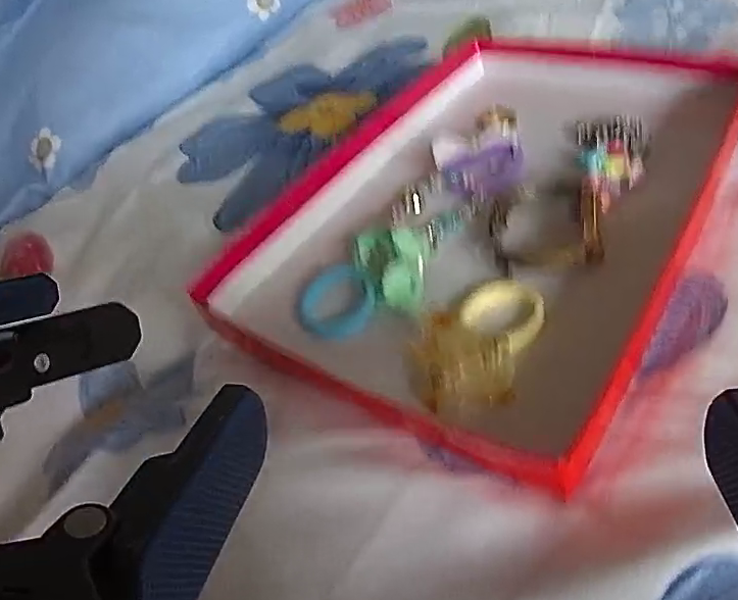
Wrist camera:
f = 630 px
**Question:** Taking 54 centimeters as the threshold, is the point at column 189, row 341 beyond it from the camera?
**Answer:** No.

